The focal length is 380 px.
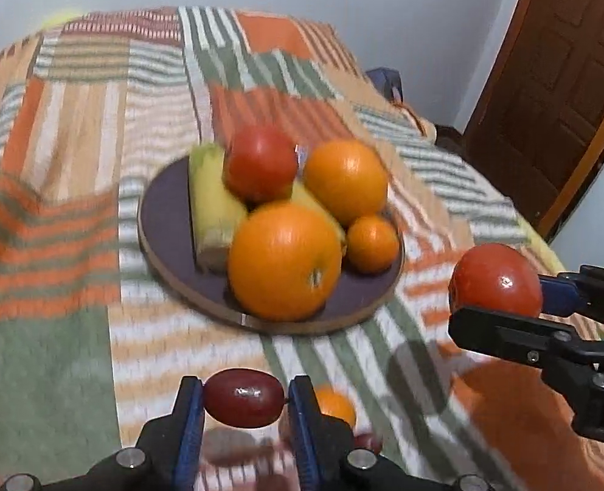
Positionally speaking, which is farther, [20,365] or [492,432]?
[492,432]

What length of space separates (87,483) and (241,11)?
0.755 metres

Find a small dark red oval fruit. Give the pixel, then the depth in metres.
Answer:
[244,397], 0.108 metres

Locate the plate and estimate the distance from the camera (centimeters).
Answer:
(165, 259), 21.6 centimeters

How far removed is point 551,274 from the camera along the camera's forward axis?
0.352 m

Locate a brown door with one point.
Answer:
[570, 52]

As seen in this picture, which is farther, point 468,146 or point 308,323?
point 468,146

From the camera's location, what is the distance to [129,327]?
0.192 meters

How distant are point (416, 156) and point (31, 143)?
1.351 ft

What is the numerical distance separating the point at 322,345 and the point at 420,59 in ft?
6.312

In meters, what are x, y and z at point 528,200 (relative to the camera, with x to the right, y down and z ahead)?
(1.300, -0.293, 1.852)

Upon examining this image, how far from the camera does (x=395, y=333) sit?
0.231m

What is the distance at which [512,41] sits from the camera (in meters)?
1.661

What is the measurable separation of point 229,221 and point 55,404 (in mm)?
146

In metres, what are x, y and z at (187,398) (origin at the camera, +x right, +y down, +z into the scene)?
(-0.032, 0.044, 0.097)

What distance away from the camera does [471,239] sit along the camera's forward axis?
32.9 cm

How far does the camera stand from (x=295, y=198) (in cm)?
25.8

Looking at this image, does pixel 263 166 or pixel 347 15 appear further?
pixel 347 15

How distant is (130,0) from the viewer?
37.50 inches

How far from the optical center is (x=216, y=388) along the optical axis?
110 millimetres
